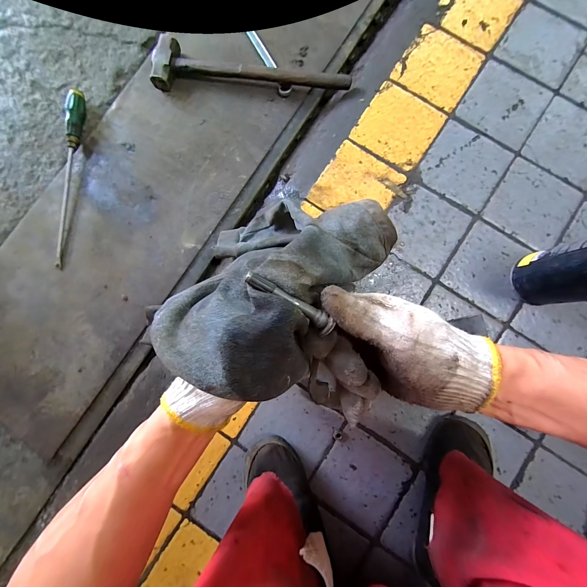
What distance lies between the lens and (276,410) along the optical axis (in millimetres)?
516

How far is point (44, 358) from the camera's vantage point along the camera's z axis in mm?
549

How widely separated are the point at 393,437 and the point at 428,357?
1.289 feet

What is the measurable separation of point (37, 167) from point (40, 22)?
1.103ft

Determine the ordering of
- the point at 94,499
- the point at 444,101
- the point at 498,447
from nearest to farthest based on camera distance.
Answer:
1. the point at 94,499
2. the point at 498,447
3. the point at 444,101

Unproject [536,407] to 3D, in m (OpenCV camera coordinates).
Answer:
(0.186, 0.087, 0.213)

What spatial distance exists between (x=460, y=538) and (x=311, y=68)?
852 millimetres

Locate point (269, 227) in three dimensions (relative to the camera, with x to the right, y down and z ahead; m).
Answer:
(-0.048, -0.131, 0.553)

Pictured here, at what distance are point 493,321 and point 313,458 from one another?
1.378ft

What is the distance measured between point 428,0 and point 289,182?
49.4 cm

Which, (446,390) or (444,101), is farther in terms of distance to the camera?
(444,101)

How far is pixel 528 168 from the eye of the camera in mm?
549

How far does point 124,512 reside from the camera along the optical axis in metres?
0.233

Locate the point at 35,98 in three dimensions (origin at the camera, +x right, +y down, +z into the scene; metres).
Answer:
(-0.572, -0.432, 0.615)

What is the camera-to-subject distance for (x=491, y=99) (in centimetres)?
56.6

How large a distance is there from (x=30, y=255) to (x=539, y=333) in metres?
1.026

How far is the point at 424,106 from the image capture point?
1.859ft

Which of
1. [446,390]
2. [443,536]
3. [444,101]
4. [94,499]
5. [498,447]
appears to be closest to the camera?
[446,390]

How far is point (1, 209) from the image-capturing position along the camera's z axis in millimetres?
595

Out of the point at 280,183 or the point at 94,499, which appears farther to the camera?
the point at 280,183

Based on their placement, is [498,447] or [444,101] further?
[444,101]

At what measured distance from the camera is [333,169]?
0.559m

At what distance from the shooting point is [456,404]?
0.225m
